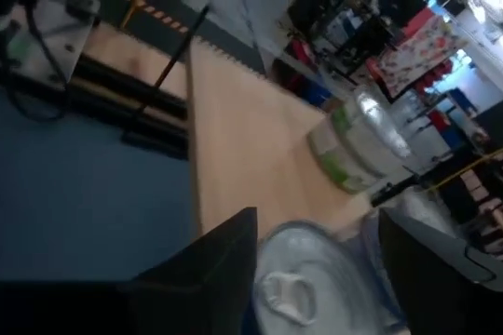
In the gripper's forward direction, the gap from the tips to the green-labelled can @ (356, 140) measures 16.0 cm.
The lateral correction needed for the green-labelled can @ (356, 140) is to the right.
